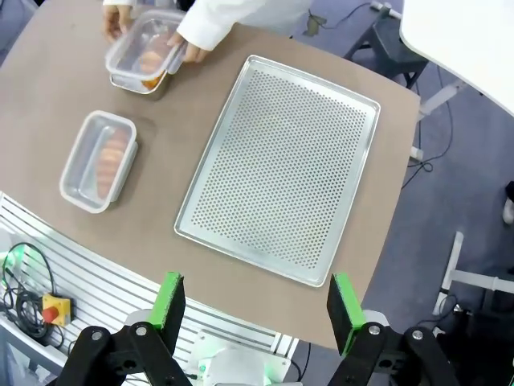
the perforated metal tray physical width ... 0.308 m
